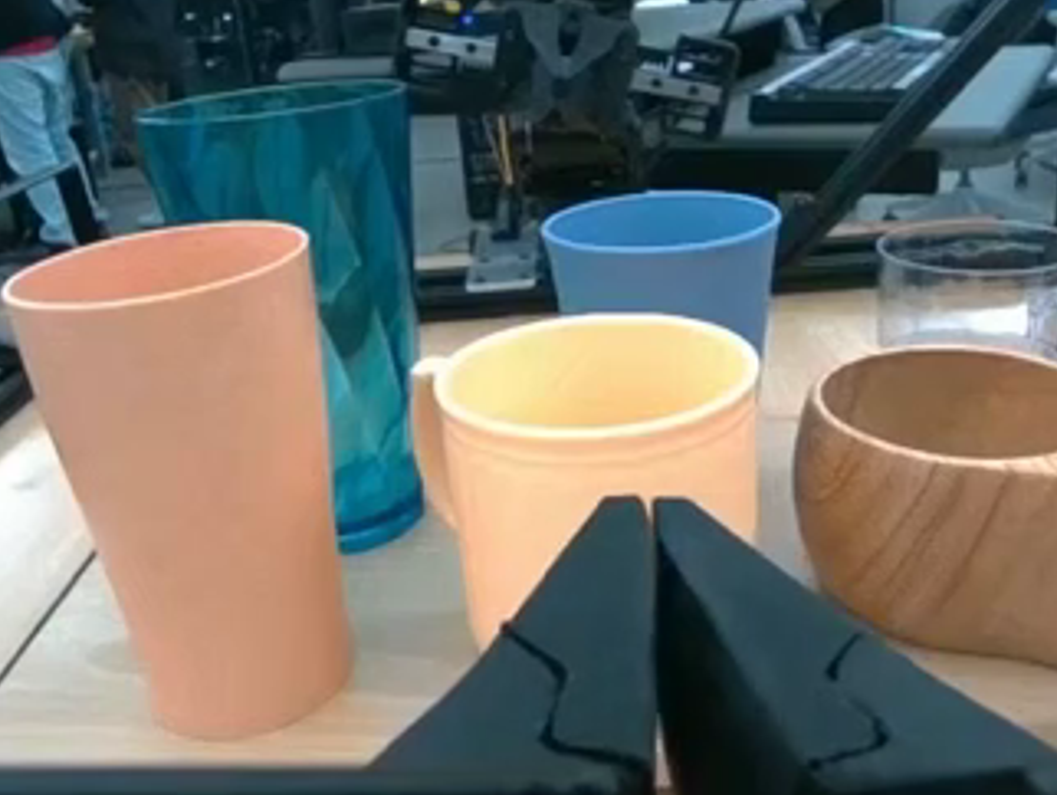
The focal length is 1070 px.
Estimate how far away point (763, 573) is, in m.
0.086
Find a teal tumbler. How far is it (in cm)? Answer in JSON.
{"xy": [287, 156], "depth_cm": 32.0}
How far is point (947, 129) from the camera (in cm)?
90.7
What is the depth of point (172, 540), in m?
0.263
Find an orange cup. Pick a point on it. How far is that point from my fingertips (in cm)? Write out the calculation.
Where the fingertips would meet: pixel (652, 555), depth ~ 11.0 cm
Orange cup: pixel (169, 313), depth ~ 24.1 cm
Forward = object depth - fingertip depth = 24.1 - 11.0 = 13.1 cm
Right of the fingertips ~ -9.7 cm
Down from the fingertips ~ -3.2 cm
Total distance = sqrt(forward**2 + right**2 + down**2) = sqrt(13.1**2 + (-9.7)**2 + (-3.2)**2) = 16.6 cm
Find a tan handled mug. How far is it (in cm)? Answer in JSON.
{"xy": [992, 500], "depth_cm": 26.6}
